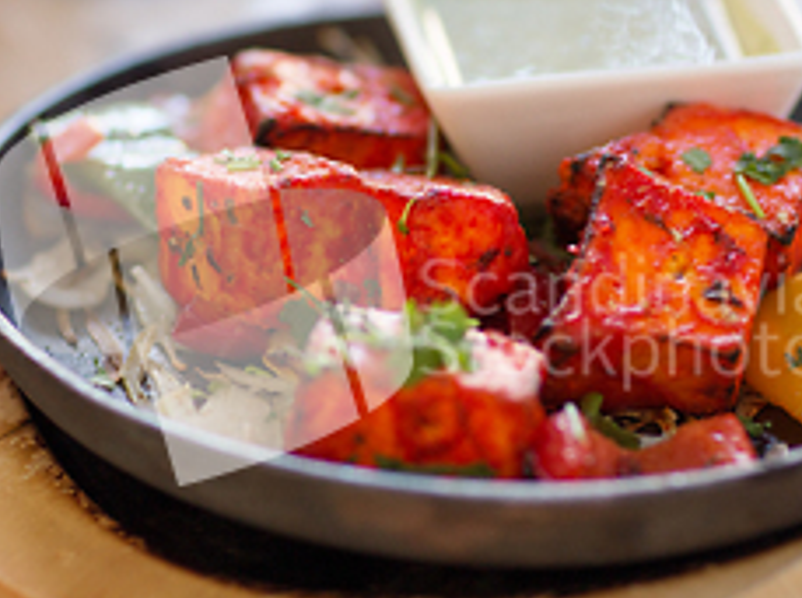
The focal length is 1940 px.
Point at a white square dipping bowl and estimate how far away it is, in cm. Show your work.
Location: (544, 50)
Edges: (408, 54), (800, 15)
Size in pixels = sqrt((800 - 408)^2 + (54 - 15)^2) = 394 px
True size ≈ 8.3 cm
Depth = focal length * true size / size in pixels = 1940 * 8.3 / 394 = 40.9 cm
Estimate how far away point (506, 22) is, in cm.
41.4
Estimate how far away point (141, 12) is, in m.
0.563
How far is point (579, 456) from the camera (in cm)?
31.7
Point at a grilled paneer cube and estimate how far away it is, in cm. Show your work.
Location: (320, 243)
Edges: (159, 250), (523, 239)
Size in pixels = sqrt((523 - 159)^2 + (250 - 239)^2) = 364 px
True size ≈ 6.5 cm
Depth = focal length * true size / size in pixels = 1940 * 6.5 / 364 = 34.6 cm
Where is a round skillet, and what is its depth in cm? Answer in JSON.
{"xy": [537, 508], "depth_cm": 29.8}
